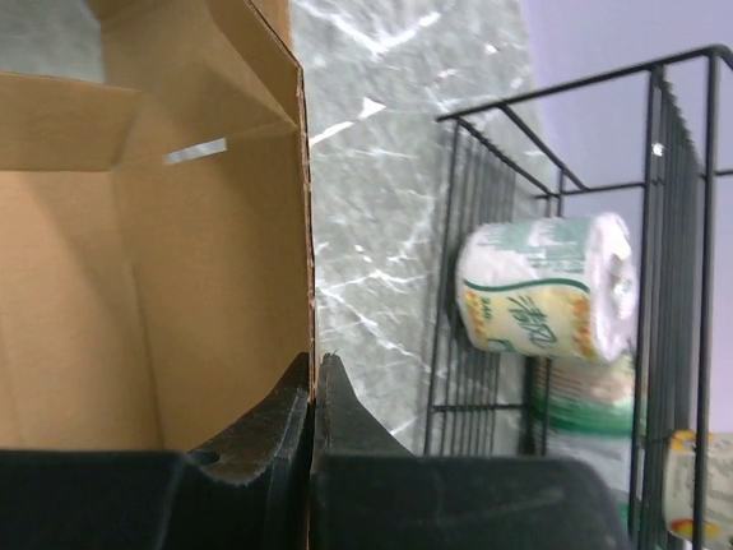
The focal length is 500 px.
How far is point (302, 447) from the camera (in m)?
0.085
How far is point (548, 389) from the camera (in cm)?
47.2
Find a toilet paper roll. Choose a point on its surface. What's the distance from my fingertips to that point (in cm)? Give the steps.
Where the fingertips would meet: pixel (316, 365), depth: about 14.9 cm
Toilet paper roll: pixel (544, 286), depth: about 32.1 cm
Forward = object depth - fingertip depth = 32.1 - 14.9 = 17.2 cm
Right of the fingertips: about 14.0 cm
Down from the fingertips: about -2.9 cm
Distance = sqrt(forward^2 + right^2 + down^2) = sqrt(17.2^2 + 14.0^2 + (-2.9)^2) = 22.4 cm
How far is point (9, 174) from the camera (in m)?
0.171
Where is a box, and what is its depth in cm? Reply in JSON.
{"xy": [116, 271], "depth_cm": 20.2}
